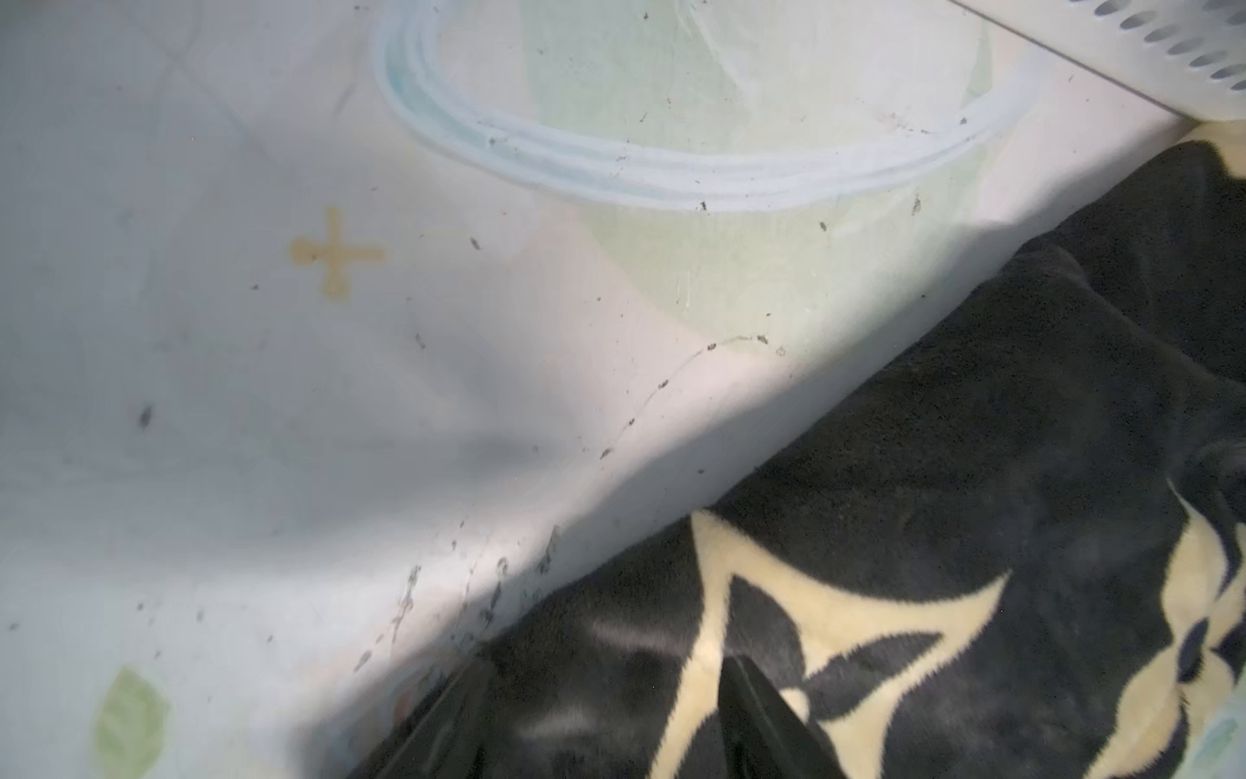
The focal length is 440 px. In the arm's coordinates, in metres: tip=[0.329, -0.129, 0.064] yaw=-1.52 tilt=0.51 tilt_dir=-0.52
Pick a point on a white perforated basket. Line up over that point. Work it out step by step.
White perforated basket: pixel (1118, 39)
Where the gripper would land: (568, 555)
Error right in the image ~ 0.221 m
Error up in the image ~ 0.185 m
Image right, in the arm's axes = (cos(yaw), sin(yaw)) = (cos(-1.52), sin(-1.52)) = (0.051, -0.999)
Image up, in the arm's axes = (-sin(yaw), cos(yaw)) = (0.999, 0.051)
Move = error right * image right + error up * image up = 0.221 * (0.051, -0.999) + 0.185 * (0.999, 0.051) = (0.196, -0.211) m
New position = tip + move = (0.329, -0.129) + (0.196, -0.211) = (0.525, -0.340) m
Distance to move = sqrt(0.196**2 + (-0.211)**2) = 0.288 m
Lined up before moving (within 0.02 m)? 0.288 >= 0.02, so no
